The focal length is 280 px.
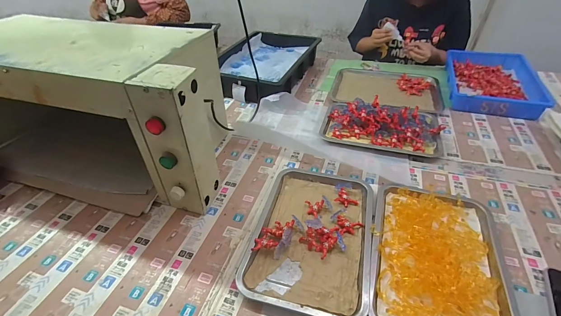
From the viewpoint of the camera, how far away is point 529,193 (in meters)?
0.609

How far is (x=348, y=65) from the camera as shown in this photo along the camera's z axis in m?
1.190

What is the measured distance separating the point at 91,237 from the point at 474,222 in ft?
2.478

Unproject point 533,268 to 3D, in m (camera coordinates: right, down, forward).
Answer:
(0.436, 0.190, 0.479)

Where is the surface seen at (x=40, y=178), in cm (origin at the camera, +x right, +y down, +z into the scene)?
(-57.8, 5.0, 67.0)

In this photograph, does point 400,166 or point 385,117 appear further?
point 385,117

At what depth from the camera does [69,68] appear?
1.535 feet

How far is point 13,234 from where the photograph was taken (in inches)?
21.94

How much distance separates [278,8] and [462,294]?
2550 mm

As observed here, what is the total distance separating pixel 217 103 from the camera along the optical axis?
72.3cm

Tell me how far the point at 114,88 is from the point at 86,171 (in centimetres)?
36.2

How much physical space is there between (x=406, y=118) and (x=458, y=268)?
0.431 metres

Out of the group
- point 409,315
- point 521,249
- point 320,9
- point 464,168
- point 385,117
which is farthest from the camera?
point 320,9

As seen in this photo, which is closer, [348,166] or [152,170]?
[152,170]

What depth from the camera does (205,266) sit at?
1.614 feet

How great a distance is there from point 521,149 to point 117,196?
999mm

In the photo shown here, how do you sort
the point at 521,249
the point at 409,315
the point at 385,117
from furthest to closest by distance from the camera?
the point at 385,117 → the point at 521,249 → the point at 409,315

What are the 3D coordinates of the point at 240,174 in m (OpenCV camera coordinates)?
(-0.098, 0.040, 0.681)

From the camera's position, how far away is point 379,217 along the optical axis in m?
0.548

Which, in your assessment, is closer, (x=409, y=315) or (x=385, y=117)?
(x=409, y=315)

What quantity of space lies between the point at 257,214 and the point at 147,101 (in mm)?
301

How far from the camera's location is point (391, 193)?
0.605 meters

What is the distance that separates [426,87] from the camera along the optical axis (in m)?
0.980
